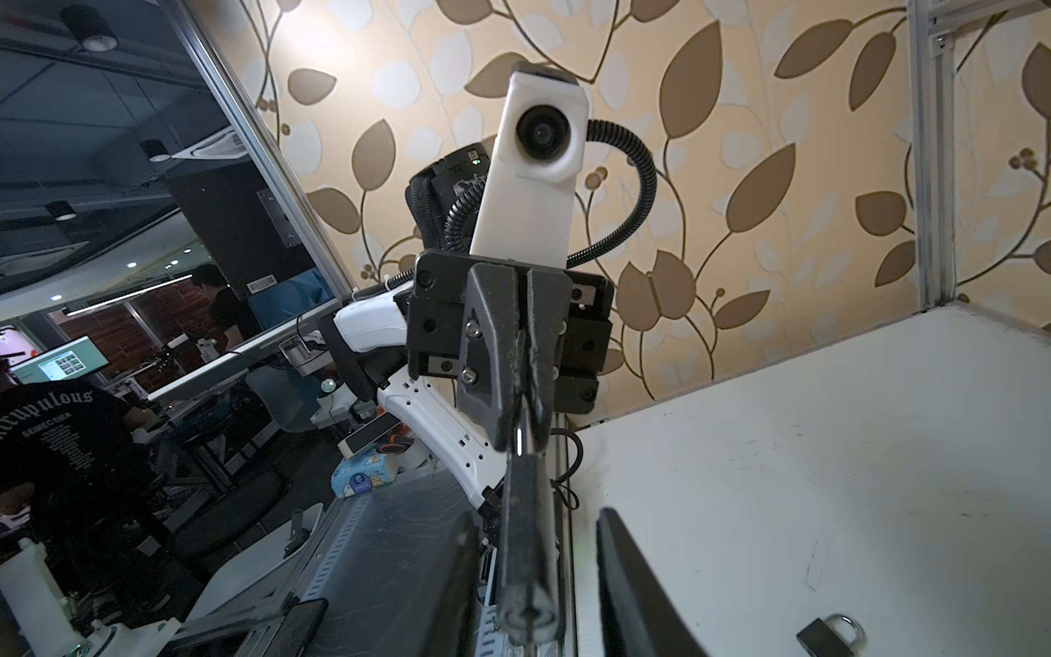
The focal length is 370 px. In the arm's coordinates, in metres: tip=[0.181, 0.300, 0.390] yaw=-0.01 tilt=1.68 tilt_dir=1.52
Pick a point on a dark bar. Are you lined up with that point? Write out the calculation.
Dark bar: pixel (526, 541)
Where the gripper would land if lowered straight down: below the picture
Error right in the picture ≈ 0.002 m
Error up in the picture ≈ -0.013 m, ignoring height (the point only appears above the landing spot because of the viewpoint)
Picture right, in the arm's axes = (cos(yaw), sin(yaw)) = (cos(-0.01), sin(-0.01)) = (1.000, -0.010)
Picture up, in the arm's axes = (-sin(yaw), cos(yaw)) = (0.010, 1.000)
Move = error right · picture right + error up · picture up = 0.002 · (1.000, -0.010) + (-0.013) · (0.010, 1.000) = (0.002, -0.013) m
New position = tip + move = (0.181, 0.300) + (0.002, -0.013) = (0.183, 0.287) m
Length of the move = √(0.002² + (-0.013)²) = 0.013 m
Lined up (within 0.02 m)? 0.013 < 0.02, so yes
